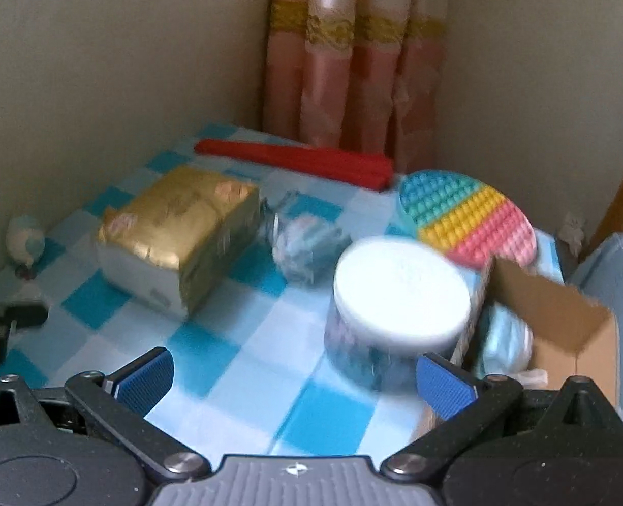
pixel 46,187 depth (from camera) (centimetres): 34.3
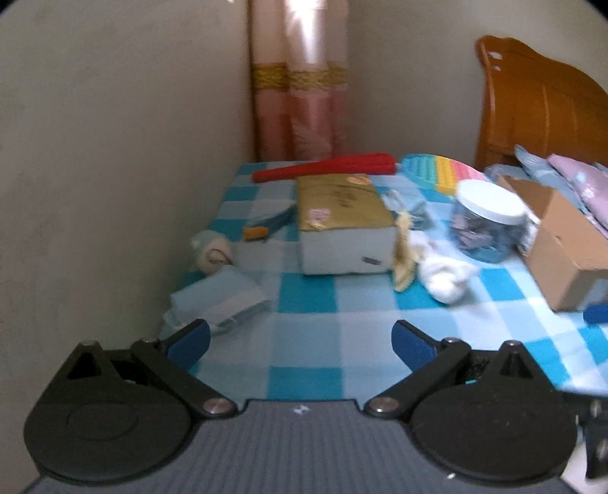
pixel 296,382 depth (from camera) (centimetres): 19.7
